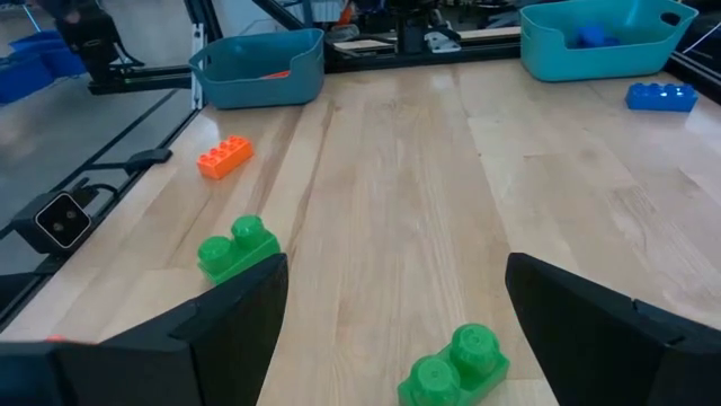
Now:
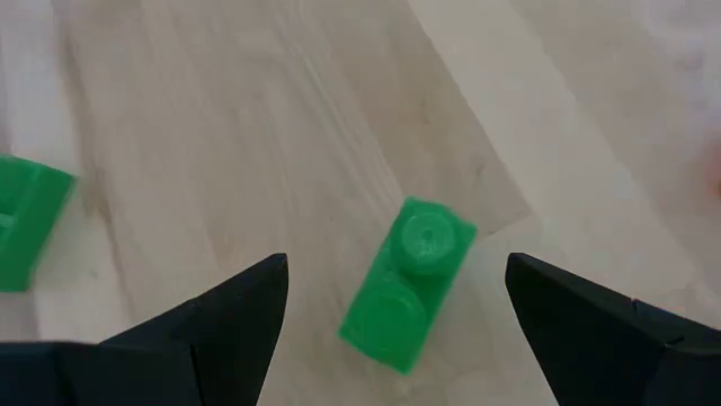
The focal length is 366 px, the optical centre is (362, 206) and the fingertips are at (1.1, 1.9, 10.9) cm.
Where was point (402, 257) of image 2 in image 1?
[456, 347]
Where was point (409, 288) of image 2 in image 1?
[453, 369]
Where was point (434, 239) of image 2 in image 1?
[478, 342]
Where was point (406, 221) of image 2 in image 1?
[464, 329]
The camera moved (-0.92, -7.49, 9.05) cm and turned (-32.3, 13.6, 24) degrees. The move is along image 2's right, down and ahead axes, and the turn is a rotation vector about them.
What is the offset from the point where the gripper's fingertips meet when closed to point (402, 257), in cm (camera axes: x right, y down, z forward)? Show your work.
Match in image 1: (456, 347)
Lens distortion: small
Without the rotation = (456, 347) rotated by (32.3, -13.6, -24) degrees = (370, 108)
Shift in y = 108 - 257 = -149 px
Pixels from centre = 108 - 206 = -98 px
Depth = (focal length × move down - pixels from centre × move ahead) / shift = (366 × (-7.49) - (-98) × 9.05) / (-149) = (-2741.34 - (-886.9)) / (-149) = -1854.44 / (-149) = 12.4 cm
Right of the camera = (x - centre x) × depth / focal length = (402 - 362) × 12.4 / 366 = 1.4 cm
Down from the camera = (y - centre y) × depth / focal length = (257 - 206) × 12.4 / 366 = 1.7 cm
From the fingertips = (right, down, depth) - fingertips = (1.4, 1.7, 12.4) - (1.1, 1.9, 10.9) = (0.3, -0.2, 1.5) cm
Between the fingers? maybe
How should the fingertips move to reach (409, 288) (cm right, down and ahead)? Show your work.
Match in image 1: (453, 369)
Lens distortion: small
Without the rotation = (453, 369) rotated by (32.3, -13.6, -24) degrees = (373, 127)
Shift in y = 127 - 288 = -161 px
Pixels from centre = 127 - 206 = -79 px
Depth = (focal length × move down - pixels from centre × move ahead) / shift = (366 × (-7.49) - (-79) × 9.05) / (-161) = (-2741.34 - (-714.95)) / (-161) = -2026.39 / (-161) = 12.6 cm
Right of the camera = (x - centre x) × depth / focal length = (409 - 362) × 12.6 / 366 = 1.6 cm
Down from the camera = (y - centre y) × depth / focal length = (288 - 206) × 12.6 / 366 = 2.8 cm
From the fingertips = (right, down, depth) - fingertips = (1.6, 2.8, 12.6) - (1.1, 1.9, 10.9) = (0.5, 0.9, 1.7) cm
Between the fingers? maybe
